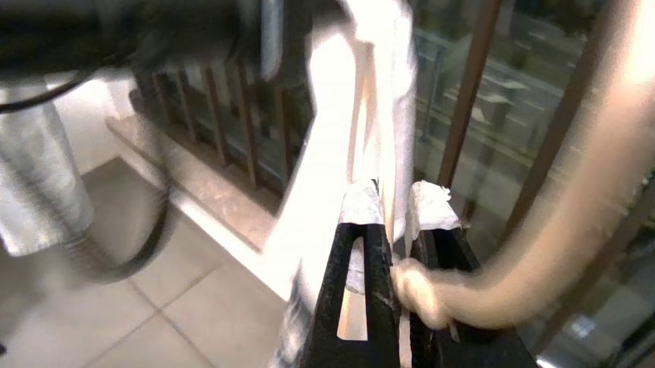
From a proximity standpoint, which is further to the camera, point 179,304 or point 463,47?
point 179,304

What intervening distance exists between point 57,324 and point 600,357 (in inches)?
55.98

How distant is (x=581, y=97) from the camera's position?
536mm

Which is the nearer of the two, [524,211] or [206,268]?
[524,211]

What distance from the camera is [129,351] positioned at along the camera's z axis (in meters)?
1.335

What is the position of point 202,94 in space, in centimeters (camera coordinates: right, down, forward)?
(-32.3, -23.0, 126.7)

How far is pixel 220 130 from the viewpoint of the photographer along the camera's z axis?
1272mm

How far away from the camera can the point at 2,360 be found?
53.70 inches

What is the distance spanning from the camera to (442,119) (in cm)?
72.0

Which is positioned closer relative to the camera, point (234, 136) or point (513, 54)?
point (513, 54)

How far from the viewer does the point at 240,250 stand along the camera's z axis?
53.92 inches

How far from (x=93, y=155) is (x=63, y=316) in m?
0.551

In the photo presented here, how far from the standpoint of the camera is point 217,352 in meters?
1.298

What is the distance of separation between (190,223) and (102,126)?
432 mm

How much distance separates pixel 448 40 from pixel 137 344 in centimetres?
118.4

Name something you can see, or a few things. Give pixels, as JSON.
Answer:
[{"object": "garment", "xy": [359, 92]}, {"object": "pale cloth", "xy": [26, 160]}]

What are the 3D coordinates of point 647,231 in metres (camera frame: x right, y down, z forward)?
(0.396, 0.059, 0.563)

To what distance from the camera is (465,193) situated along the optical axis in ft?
2.512
